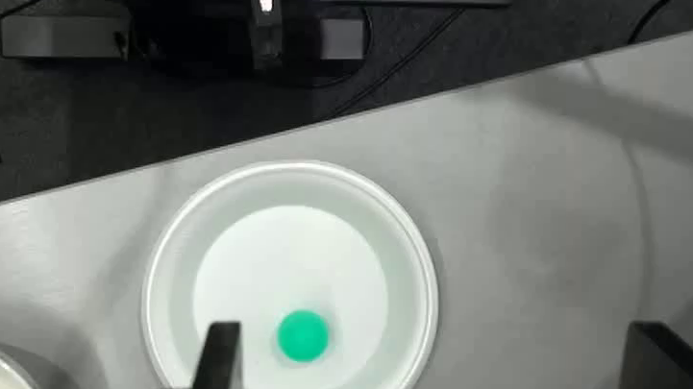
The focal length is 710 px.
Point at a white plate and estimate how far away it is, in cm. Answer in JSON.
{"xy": [291, 240], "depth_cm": 55.0}
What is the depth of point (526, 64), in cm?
132.2
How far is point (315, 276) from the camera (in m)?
0.554
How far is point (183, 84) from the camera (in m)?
1.287
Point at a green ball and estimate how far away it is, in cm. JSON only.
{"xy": [304, 327], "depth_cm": 52.5}
